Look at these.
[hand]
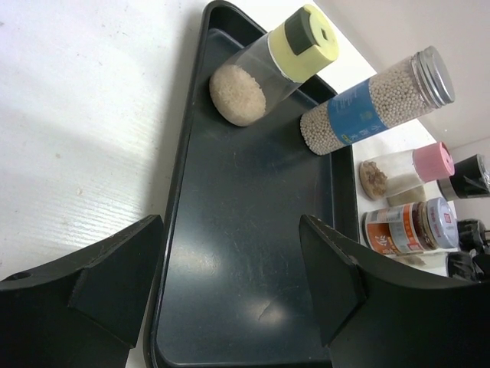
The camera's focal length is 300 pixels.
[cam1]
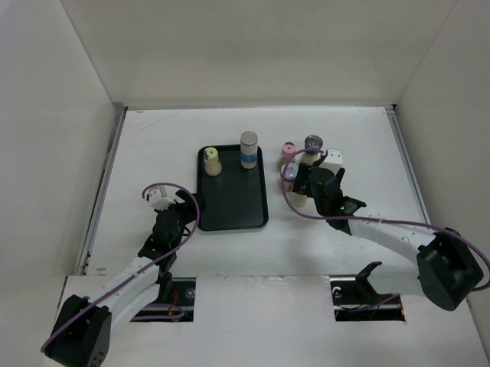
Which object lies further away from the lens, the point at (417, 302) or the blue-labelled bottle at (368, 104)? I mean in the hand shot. The blue-labelled bottle at (368, 104).
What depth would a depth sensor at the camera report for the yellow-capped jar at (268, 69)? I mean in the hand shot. 236 mm.
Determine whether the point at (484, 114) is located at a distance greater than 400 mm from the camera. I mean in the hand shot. Yes.
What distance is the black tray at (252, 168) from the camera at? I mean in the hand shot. 292 mm.
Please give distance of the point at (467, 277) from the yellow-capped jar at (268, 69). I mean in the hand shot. 327 mm.
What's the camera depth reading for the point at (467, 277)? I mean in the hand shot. 341 mm.
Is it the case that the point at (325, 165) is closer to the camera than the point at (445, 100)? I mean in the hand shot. No.
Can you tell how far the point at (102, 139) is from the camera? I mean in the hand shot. 202 mm.
